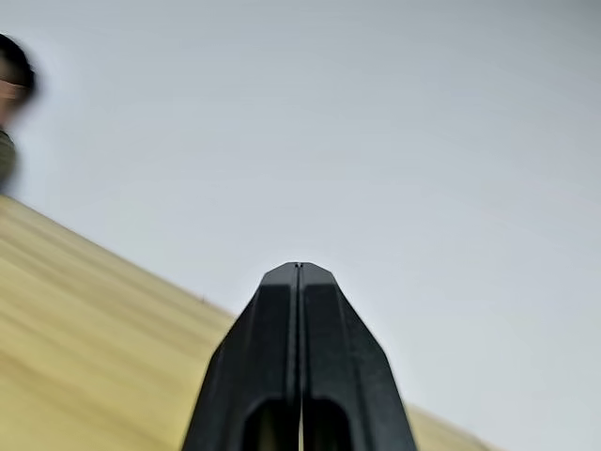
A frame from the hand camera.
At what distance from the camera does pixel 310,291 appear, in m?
0.072 m.
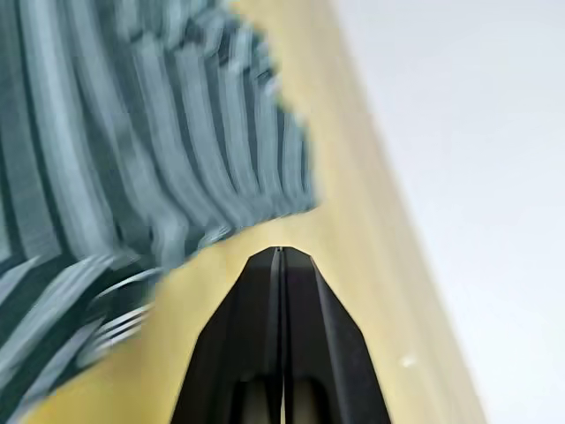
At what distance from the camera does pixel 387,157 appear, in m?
0.577 m.
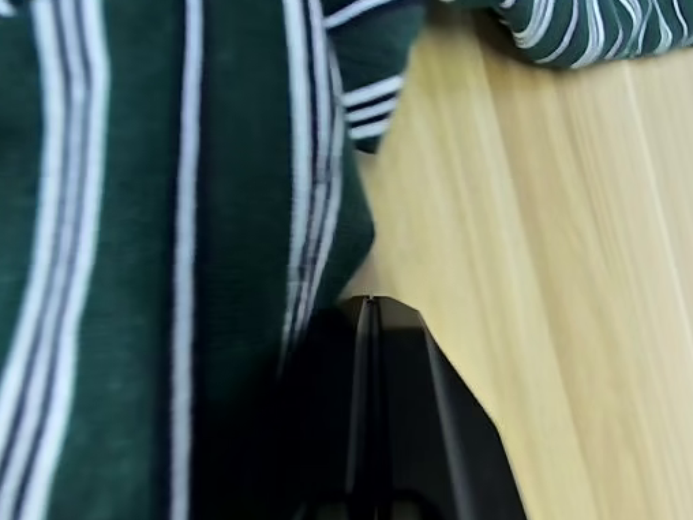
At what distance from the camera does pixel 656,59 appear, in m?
0.164 m.
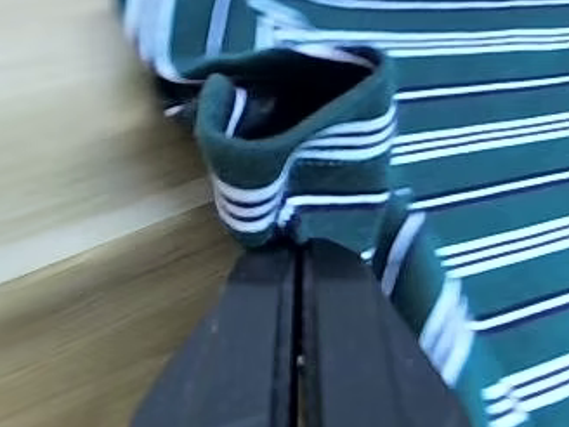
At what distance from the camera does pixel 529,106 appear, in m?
0.178 m.
